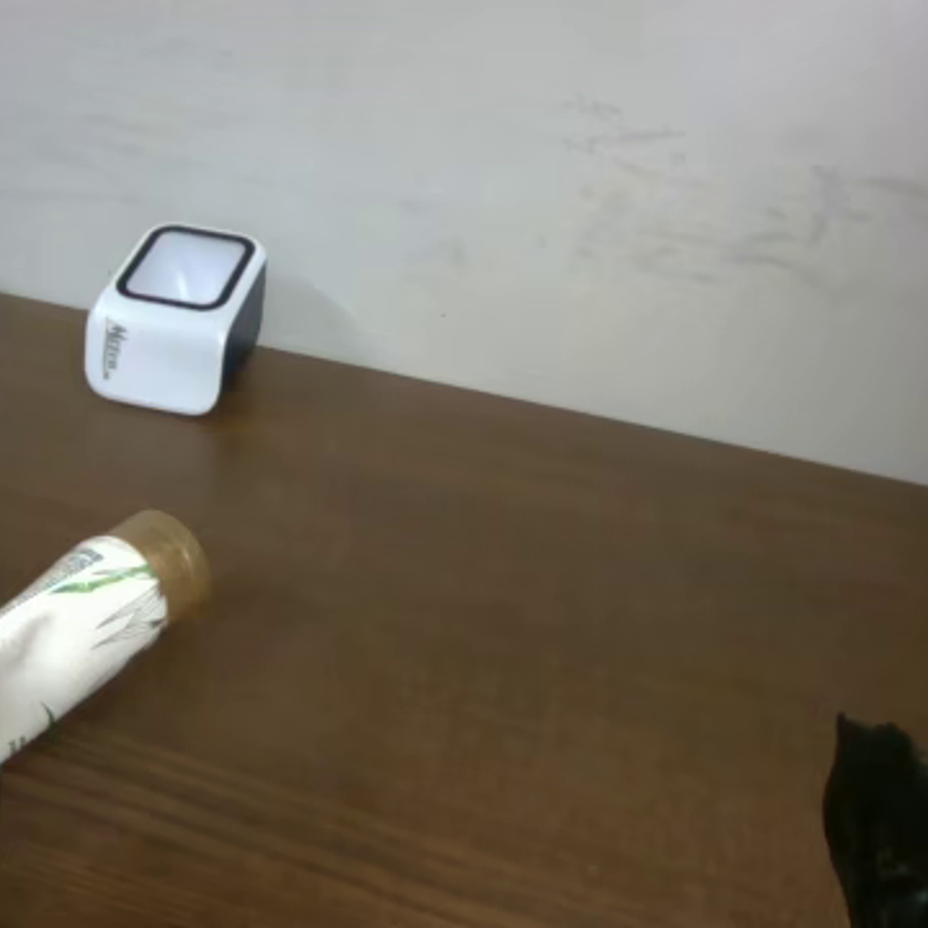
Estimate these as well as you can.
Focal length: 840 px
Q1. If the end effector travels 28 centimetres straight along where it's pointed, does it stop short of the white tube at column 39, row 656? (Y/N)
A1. N

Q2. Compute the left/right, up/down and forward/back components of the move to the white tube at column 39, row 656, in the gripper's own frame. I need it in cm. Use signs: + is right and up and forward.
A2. (-12.0, -10.7, 15.8)

